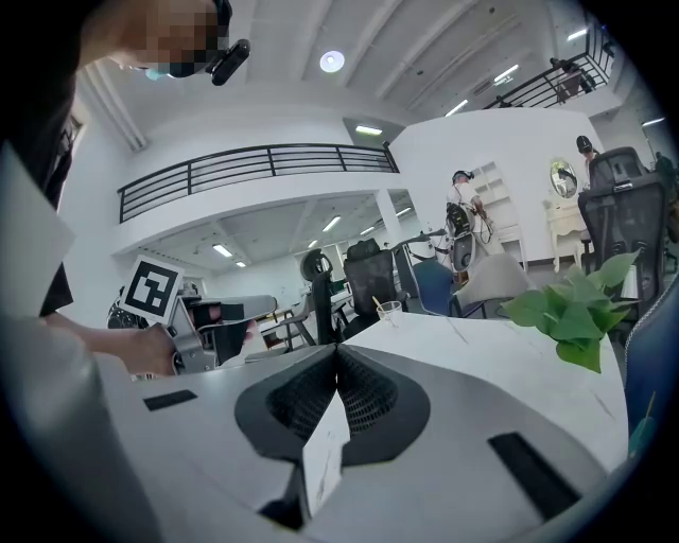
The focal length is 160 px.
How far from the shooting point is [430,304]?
123.4 centimetres

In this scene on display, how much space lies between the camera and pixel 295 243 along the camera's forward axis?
5599 mm

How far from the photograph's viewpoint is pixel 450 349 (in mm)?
317

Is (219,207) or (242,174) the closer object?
(219,207)

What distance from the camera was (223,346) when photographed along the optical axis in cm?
18.4

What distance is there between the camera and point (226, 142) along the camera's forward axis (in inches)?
86.04

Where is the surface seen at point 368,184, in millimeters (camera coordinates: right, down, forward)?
(571, -1700, 2996)

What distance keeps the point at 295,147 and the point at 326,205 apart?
1446 mm

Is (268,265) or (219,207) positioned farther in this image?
(268,265)

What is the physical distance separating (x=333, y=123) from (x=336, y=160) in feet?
4.31

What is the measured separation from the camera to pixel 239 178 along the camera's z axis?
7.384 feet

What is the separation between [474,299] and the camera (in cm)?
83.4

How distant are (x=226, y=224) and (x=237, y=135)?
5.953ft

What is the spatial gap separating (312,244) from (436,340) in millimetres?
6304

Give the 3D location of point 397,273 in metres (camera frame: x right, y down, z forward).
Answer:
(1.096, 0.095, 2.988)

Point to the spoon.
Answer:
(378, 303)

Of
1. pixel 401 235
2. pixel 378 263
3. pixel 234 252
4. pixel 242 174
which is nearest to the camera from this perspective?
pixel 378 263

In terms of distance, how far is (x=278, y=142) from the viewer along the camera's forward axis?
2590 millimetres
